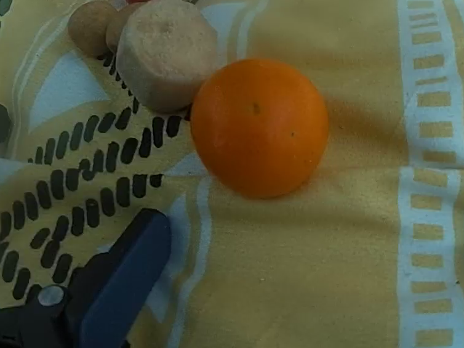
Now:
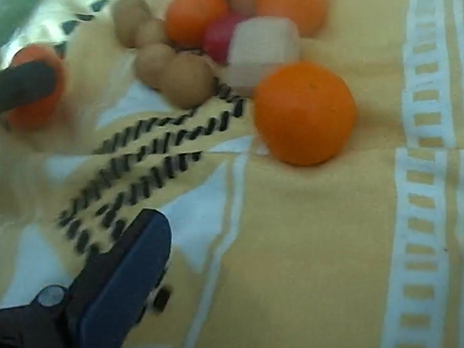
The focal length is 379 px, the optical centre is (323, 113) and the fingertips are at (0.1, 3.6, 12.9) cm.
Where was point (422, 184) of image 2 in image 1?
[429, 210]
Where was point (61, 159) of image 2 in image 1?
out of view
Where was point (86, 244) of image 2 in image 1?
[26, 286]
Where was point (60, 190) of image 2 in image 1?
out of view
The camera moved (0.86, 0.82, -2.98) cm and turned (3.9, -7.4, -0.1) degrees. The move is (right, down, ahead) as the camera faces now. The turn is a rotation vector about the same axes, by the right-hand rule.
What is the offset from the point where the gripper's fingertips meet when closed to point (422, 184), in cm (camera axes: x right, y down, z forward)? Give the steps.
Same point in image 1: (429, 210)
Lens distortion: small
Without the rotation = (429, 210) rotated by (-3.9, 7.4, 0.1) degrees = (487, 244)
Parallax in x = 487 − 422 = 65 px
Pixels from centre = 487 − 323 = 164 px
Depth = (focal length × move right − pixels from centre × move ahead) ÷ parallax = (379 × 0.86 − 164 × (-2.98)) ÷ 65 = (325.94 − (-488.72)) ÷ 65 = 814.66 ÷ 65 = 12.5 cm
Right of the camera = (x − centre x) × depth ÷ focal length = (422 − 323) × 12.5 ÷ 379 = 3.3 cm
Down from the camera = (y − centre y) × depth ÷ focal length = (184 − 113) × 12.5 ÷ 379 = 2.3 cm
From the fingertips = (right, down, depth) − fingertips = (3.3, 2.3, 12.5) − (0.1, 3.6, 12.9) = (3.2, -1.3, -0.4) cm
Would closing now pinch that exact spot? maybe
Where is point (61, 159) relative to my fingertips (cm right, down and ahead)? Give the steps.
Same point in image 1: out of view, so can't triangulate
Depth ≈ 12.8 cm
Right of the camera ≈ -10.8 cm
Down from the camera ≈ 1.9 cm
From the fingertips = (right, down, depth) − fingertips = (-10.8, 1.9, 12.8) − (0.1, 3.6, 12.9) = (-10.9, -1.7, -0.1) cm
Would closing now pinch that exact spot? no
